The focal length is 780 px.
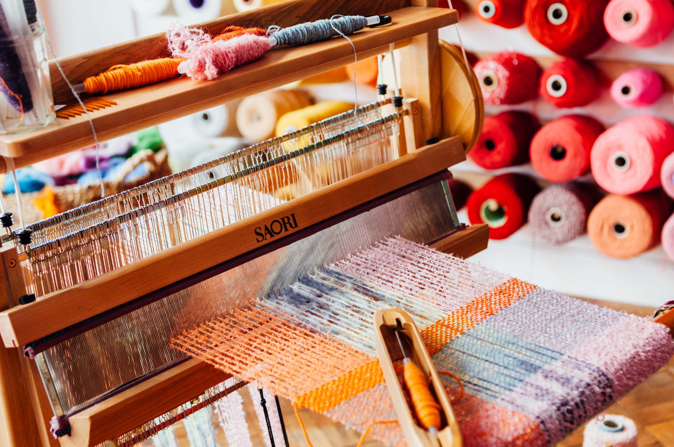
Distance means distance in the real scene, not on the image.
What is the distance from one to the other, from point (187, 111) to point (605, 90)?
6.36 feet

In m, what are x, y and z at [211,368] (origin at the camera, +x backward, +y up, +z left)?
(-1.17, -0.22, 0.19)

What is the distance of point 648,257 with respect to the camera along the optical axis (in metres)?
2.82

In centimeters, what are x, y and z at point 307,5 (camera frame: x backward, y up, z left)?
(-136, 38, 5)

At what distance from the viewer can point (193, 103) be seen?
1108 millimetres

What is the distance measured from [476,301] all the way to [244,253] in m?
0.37

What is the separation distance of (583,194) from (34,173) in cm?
185

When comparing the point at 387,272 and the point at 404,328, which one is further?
the point at 387,272

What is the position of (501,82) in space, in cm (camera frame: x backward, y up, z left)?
(-267, 48, -56)

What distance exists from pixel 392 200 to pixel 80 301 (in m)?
0.60

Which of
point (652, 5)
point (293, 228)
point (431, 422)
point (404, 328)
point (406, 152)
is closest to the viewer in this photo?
point (431, 422)

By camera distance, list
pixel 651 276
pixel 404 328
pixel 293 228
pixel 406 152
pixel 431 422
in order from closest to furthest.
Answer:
pixel 431 422
pixel 404 328
pixel 293 228
pixel 406 152
pixel 651 276

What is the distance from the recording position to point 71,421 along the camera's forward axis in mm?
1054

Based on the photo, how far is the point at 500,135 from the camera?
2731 mm

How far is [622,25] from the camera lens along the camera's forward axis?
7.93 ft

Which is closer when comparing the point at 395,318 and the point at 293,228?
the point at 395,318

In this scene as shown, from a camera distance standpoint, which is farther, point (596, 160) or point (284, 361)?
point (596, 160)

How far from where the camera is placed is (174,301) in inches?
46.8

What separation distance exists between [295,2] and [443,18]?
27 cm

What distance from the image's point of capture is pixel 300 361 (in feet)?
3.61

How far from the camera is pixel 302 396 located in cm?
101

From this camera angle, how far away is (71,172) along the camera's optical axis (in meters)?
2.63

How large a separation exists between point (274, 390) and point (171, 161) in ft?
7.02
